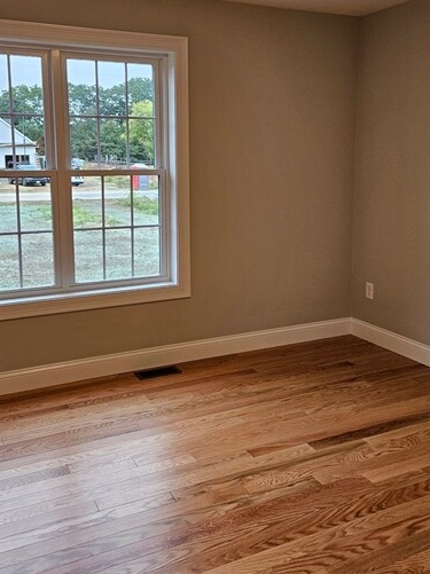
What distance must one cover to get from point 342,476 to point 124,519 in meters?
1.00

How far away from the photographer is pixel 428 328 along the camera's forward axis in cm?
386

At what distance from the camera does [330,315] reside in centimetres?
453

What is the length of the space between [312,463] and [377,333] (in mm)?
1862

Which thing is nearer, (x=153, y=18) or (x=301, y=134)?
(x=153, y=18)

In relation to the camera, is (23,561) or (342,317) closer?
(23,561)

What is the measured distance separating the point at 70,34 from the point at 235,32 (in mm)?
1136

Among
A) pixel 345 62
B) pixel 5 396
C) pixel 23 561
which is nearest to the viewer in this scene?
pixel 23 561

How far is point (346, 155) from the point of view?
4.29m

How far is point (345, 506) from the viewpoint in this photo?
2.39 m

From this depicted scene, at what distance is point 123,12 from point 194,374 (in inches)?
94.3

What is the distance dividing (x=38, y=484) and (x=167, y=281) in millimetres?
1697

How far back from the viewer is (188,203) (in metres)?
3.77

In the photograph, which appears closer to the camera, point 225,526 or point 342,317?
point 225,526

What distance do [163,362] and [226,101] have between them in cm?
188

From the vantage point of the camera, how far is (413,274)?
3.91 meters

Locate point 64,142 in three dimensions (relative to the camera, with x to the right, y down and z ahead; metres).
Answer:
(-0.95, -0.91, 3.43)

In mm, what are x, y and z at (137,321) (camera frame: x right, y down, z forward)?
(-532, 229, 3809)

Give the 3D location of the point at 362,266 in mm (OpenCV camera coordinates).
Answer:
(1187, -171, 4399)

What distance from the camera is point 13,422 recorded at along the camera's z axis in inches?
124

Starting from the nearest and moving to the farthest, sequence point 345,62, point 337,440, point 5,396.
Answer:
point 337,440
point 5,396
point 345,62

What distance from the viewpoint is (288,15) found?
150 inches

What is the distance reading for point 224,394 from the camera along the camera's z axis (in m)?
3.47
